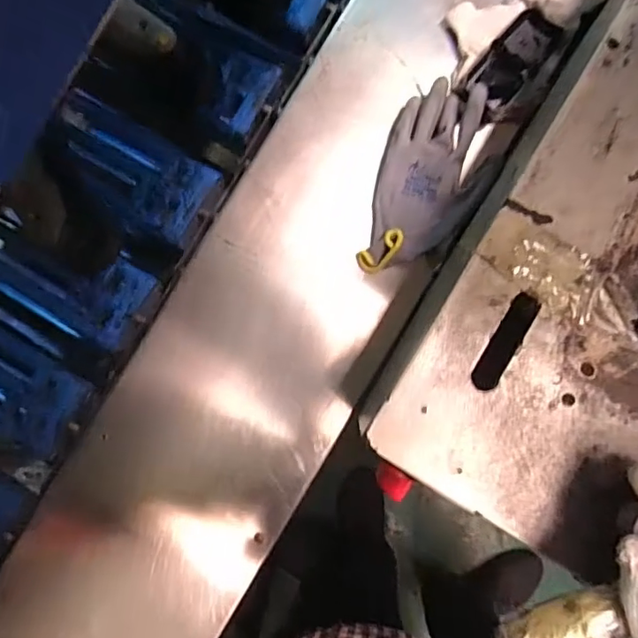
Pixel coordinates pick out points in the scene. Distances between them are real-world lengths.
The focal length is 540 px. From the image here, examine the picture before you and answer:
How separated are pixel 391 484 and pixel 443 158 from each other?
0.321 metres

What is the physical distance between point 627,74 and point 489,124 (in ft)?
0.535

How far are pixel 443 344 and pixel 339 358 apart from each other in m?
0.181

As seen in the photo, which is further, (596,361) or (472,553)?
(472,553)

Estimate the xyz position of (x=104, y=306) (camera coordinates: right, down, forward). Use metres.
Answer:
(-0.244, -0.015, 0.607)

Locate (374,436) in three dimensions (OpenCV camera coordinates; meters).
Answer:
(0.040, 0.086, 0.402)

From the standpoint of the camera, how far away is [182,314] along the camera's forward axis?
0.573 metres

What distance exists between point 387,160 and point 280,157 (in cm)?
11.4

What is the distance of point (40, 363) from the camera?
0.600 meters

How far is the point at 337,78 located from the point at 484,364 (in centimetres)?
35.8

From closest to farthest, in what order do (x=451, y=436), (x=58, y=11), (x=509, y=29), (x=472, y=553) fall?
(x=58, y=11) → (x=451, y=436) → (x=509, y=29) → (x=472, y=553)

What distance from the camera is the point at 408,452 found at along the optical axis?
0.398m

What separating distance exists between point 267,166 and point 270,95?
99 mm

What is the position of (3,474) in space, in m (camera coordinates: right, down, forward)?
(-0.364, 0.180, 0.620)

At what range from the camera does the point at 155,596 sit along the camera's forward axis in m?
0.564

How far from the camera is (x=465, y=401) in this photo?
0.401 meters

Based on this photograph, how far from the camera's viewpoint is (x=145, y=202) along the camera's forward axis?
60.6 cm

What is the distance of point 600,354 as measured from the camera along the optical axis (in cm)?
39.9

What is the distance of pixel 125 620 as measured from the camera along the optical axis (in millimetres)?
566

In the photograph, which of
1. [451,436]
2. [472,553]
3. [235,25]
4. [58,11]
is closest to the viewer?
[58,11]

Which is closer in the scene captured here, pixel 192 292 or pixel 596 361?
pixel 596 361

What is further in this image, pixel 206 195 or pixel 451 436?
pixel 206 195

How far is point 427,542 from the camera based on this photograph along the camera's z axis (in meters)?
1.287
